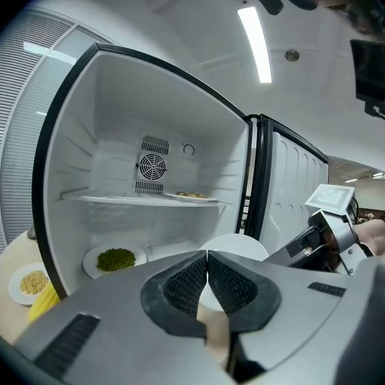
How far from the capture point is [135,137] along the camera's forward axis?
0.319 m

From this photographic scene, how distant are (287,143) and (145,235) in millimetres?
538

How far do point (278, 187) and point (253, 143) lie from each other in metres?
0.142

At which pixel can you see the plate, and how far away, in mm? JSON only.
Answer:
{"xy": [232, 242], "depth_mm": 187}

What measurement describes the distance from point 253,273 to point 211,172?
0.342 metres

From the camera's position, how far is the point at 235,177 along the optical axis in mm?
293

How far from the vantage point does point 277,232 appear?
0.894ft

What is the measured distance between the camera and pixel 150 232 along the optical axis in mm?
371

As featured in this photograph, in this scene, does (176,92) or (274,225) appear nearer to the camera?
(176,92)

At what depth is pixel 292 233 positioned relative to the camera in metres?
0.283

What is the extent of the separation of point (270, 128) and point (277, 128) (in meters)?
0.028

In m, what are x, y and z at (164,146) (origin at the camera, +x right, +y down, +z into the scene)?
(-0.097, -0.154, 0.369)

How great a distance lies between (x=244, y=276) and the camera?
0.057 metres

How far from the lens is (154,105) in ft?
0.779

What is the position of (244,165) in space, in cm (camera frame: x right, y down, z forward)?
(13.7, -7.1, 27.6)

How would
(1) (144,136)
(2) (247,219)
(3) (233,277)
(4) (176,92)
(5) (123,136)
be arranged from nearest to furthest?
(3) (233,277)
(4) (176,92)
(2) (247,219)
(5) (123,136)
(1) (144,136)

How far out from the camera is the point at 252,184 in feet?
0.859
